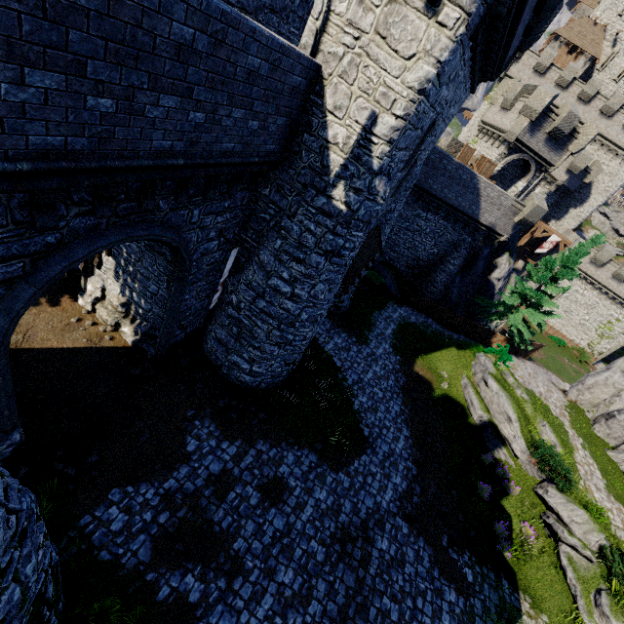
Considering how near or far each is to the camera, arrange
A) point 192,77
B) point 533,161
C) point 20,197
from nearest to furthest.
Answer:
point 20,197
point 192,77
point 533,161

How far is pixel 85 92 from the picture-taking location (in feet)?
13.5

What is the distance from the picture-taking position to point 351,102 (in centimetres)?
834

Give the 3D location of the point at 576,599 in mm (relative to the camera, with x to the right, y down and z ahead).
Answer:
(10387, 11267, 12242)

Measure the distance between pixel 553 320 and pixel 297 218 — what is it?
4563 centimetres

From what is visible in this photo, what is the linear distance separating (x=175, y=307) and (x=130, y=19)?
316 inches

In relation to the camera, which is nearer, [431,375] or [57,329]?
[57,329]

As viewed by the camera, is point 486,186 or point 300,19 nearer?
point 300,19

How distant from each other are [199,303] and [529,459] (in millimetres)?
18195

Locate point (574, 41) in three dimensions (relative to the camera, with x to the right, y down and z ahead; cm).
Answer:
(3474, -3577, 4125)

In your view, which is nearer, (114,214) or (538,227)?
(114,214)

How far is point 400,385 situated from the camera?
18.4m

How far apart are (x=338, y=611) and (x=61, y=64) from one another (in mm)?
13560

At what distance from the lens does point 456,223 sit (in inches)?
1004

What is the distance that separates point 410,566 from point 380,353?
10784 millimetres

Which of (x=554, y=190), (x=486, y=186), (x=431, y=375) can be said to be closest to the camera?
(x=431, y=375)

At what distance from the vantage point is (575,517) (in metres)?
13.8

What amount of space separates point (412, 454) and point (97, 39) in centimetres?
1697

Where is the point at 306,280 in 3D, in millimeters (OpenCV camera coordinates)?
(-185, -1091, 10742)

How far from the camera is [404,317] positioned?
80.9 ft

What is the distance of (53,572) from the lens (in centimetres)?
674

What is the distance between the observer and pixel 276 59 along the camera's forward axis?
667 centimetres

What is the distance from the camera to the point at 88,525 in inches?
322
